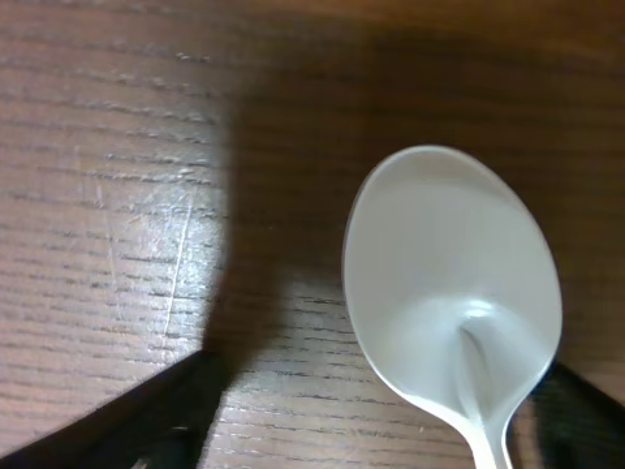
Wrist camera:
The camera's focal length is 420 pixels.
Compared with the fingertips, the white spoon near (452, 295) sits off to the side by 16 mm to the right.
